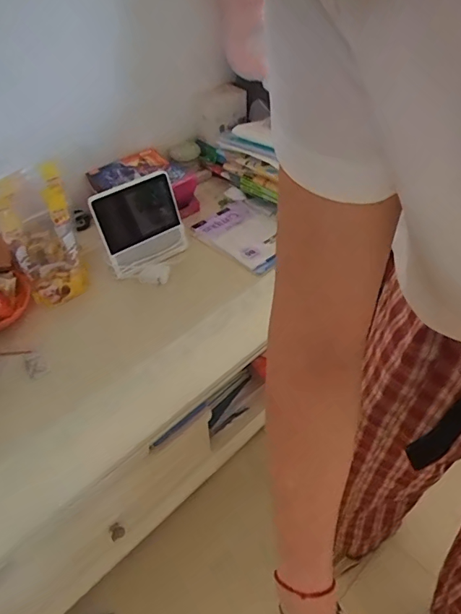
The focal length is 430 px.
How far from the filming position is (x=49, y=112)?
91.2cm

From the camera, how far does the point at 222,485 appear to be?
115.9 cm

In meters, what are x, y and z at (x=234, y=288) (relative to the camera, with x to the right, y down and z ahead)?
(0.010, -0.044, 1.044)

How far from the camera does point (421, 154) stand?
0.195 meters

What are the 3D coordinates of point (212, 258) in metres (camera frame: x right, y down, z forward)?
(-0.047, -0.125, 1.116)

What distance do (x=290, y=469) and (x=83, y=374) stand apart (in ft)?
2.111

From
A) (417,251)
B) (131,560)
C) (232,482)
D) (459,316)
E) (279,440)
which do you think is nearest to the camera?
(417,251)

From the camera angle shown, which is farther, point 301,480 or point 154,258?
point 154,258

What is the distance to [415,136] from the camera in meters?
0.191

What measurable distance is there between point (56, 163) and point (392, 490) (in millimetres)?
1046

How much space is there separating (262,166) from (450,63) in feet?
3.462

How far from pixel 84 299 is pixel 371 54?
3.076ft

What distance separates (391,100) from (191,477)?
1.016 meters

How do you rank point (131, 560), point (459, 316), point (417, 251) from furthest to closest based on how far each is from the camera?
point (131, 560) → point (459, 316) → point (417, 251)

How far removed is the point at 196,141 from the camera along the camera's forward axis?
1.376m

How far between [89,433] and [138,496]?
0.773 feet

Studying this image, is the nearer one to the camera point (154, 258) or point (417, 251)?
point (417, 251)

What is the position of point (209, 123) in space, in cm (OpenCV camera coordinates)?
(-6.6, -58.8, 139.4)

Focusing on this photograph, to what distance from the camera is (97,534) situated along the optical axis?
0.879 meters

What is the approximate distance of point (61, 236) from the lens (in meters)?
0.971

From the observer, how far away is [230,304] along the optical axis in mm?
1006

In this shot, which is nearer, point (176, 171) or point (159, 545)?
point (159, 545)

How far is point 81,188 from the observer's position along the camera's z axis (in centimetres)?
127.5
